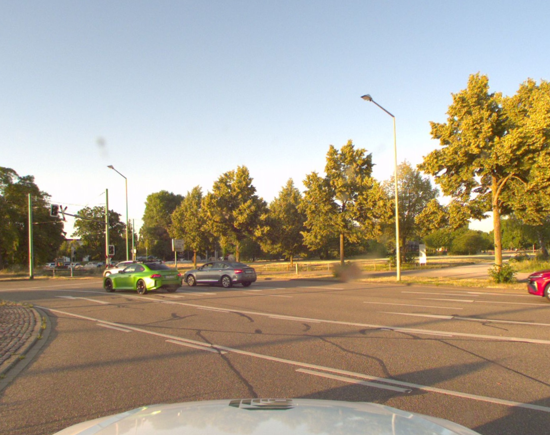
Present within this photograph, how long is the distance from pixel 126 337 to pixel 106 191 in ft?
110

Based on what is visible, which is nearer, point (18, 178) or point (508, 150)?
point (508, 150)

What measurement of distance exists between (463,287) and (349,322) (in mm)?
11866

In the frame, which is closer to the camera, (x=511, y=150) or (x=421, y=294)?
(x=421, y=294)

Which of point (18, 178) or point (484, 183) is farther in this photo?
point (18, 178)

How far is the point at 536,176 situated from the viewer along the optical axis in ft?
56.7

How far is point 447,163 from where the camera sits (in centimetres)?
2048

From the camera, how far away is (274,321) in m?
9.24

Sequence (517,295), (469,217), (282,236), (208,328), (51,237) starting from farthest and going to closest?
(51,237) → (282,236) → (469,217) → (517,295) → (208,328)

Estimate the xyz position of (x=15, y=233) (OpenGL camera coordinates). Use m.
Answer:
(-31.74, -1.99, -45.72)

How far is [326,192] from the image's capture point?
26282mm

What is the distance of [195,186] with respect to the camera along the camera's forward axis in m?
46.3

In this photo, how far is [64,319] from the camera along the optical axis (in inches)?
377

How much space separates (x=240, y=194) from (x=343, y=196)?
375 inches

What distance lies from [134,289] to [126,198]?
2208 centimetres

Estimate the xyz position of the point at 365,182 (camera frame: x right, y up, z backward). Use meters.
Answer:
(5.88, 2.22, -26.10)

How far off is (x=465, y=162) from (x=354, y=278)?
30.3 feet

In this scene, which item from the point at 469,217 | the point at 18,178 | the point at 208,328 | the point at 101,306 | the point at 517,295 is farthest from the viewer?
the point at 18,178

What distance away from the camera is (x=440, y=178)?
863 inches

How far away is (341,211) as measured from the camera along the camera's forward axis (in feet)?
91.9

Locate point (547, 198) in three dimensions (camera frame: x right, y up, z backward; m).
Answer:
(11.78, 0.74, -17.63)

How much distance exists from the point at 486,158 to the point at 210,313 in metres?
15.0

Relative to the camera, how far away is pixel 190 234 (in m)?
45.3
